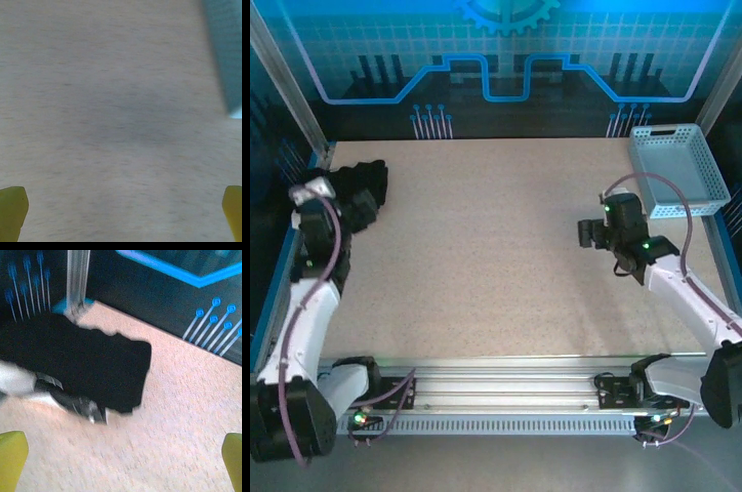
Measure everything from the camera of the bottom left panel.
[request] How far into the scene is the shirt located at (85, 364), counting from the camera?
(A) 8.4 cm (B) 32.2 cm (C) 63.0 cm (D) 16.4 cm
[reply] (B) 32.2 cm
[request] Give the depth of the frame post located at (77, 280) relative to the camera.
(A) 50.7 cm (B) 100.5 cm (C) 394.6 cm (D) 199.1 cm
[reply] (A) 50.7 cm
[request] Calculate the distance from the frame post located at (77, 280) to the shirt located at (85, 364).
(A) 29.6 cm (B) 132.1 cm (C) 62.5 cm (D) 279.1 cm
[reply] (A) 29.6 cm
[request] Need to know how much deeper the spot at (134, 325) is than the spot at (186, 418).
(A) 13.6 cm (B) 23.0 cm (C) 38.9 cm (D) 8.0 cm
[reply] (A) 13.6 cm
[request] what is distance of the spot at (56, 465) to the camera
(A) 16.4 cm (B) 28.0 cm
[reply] (B) 28.0 cm
